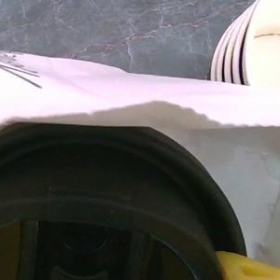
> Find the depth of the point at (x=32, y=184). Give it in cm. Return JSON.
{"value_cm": 7.3}
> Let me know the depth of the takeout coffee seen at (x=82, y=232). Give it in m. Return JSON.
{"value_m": 0.086}
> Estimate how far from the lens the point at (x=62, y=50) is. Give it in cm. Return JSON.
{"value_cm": 33.2}
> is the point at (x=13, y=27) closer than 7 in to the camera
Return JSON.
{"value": false}
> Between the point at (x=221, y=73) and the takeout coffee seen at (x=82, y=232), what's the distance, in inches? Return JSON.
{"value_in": 5.8}
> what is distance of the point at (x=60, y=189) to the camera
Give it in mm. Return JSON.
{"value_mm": 71}
